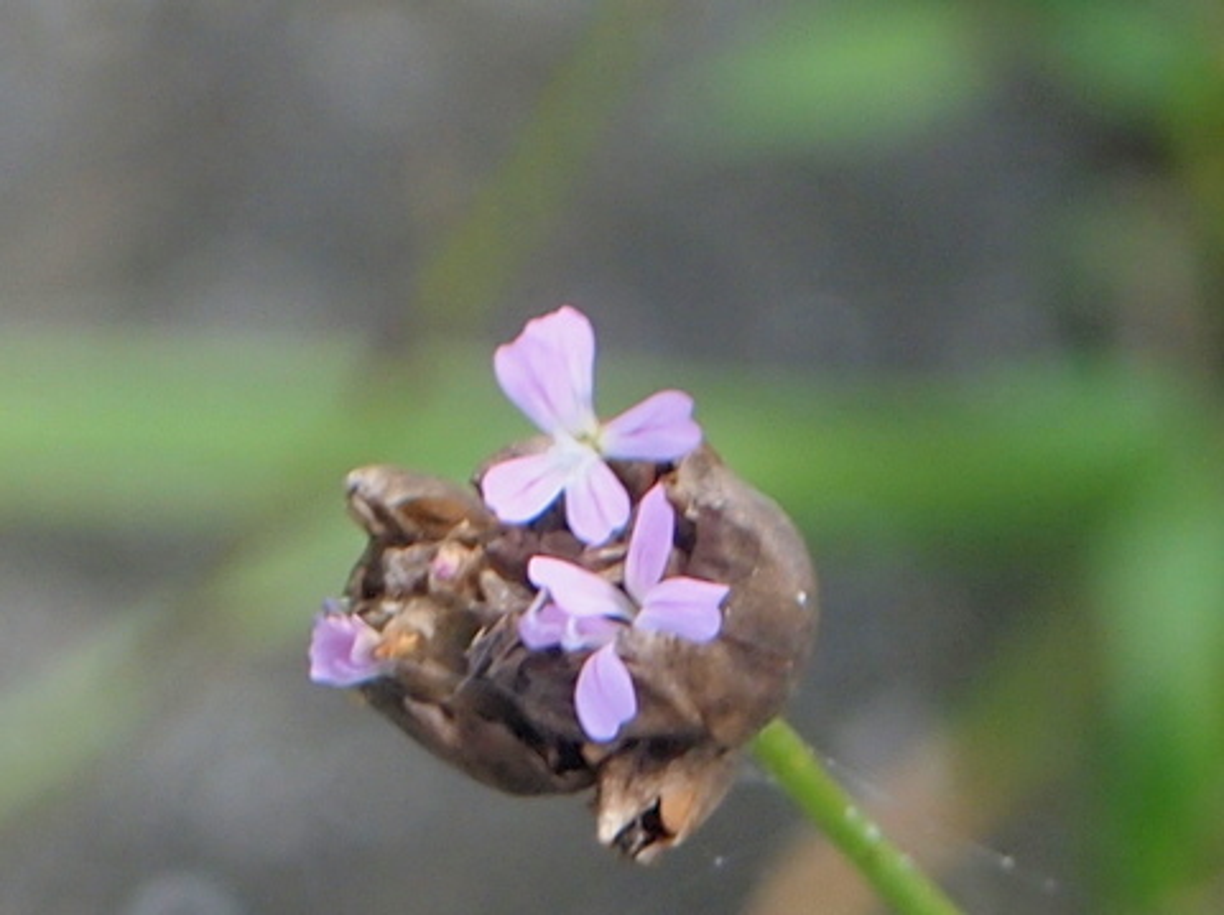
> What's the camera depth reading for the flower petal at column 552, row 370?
8 centimeters
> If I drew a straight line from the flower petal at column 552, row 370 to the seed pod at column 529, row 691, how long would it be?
1 centimeter
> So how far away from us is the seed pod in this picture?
8 centimeters
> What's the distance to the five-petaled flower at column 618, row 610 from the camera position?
8 centimeters
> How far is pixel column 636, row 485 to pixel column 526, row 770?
1 centimeter
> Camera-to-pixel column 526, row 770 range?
8 centimeters
